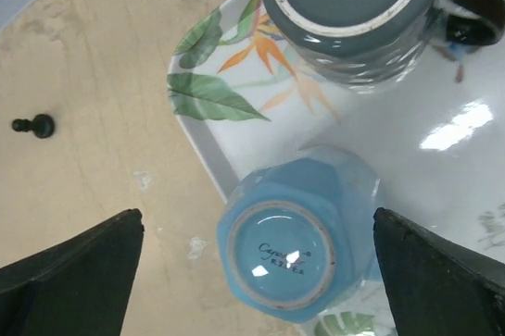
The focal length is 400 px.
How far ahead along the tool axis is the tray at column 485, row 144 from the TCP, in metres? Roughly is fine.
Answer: 0.09 m.
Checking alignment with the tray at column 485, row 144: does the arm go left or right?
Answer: Right.
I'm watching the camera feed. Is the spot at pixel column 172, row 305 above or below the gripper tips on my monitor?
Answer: Below.
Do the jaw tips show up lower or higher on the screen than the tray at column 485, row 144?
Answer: Lower.
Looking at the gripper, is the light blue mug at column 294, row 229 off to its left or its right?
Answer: Right.
